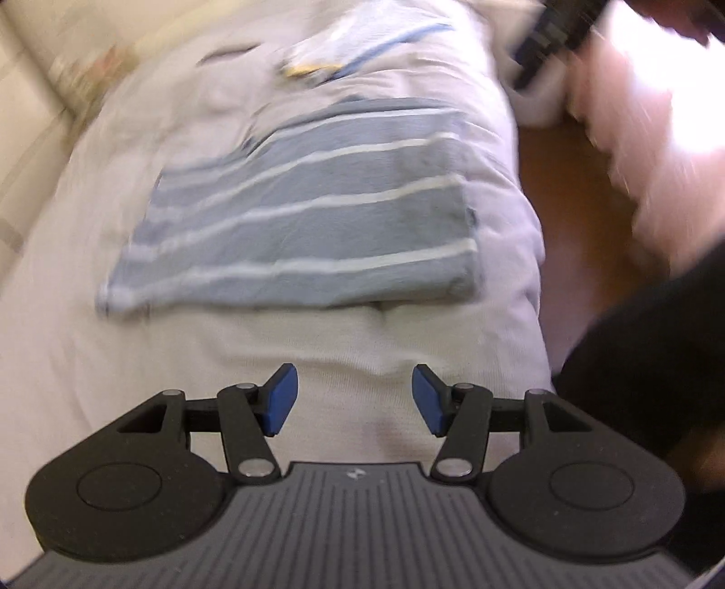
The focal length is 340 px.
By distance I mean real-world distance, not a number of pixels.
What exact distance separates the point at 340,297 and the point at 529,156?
3.512ft

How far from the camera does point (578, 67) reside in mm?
727

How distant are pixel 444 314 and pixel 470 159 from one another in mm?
172

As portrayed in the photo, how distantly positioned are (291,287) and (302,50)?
1.829 ft

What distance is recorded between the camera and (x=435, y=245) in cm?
24.0

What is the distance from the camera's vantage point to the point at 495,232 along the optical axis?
245mm

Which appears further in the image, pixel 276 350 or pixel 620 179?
pixel 620 179

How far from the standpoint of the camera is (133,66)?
104.4 cm

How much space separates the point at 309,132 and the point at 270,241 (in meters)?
0.170

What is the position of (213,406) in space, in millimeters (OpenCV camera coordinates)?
(-42, 33, 86)

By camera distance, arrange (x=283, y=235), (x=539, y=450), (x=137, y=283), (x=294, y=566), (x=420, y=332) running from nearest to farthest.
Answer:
(x=294, y=566)
(x=539, y=450)
(x=420, y=332)
(x=283, y=235)
(x=137, y=283)

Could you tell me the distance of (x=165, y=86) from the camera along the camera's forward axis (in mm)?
620

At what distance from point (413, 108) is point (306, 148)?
0.133 meters

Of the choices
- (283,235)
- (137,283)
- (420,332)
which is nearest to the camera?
(420,332)

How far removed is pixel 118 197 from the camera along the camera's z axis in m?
0.529

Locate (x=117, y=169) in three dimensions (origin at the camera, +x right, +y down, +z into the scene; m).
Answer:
(-0.563, -0.288, 0.591)

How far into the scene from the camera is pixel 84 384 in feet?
1.062

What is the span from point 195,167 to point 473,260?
0.466 m

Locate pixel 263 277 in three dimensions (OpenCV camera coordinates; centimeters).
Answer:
(-8.0, -1.2, 27.3)

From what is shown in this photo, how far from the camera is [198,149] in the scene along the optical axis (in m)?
0.505

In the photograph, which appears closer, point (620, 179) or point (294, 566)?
point (294, 566)

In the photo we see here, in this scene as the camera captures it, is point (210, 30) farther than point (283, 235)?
Yes

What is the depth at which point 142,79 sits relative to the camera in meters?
0.715
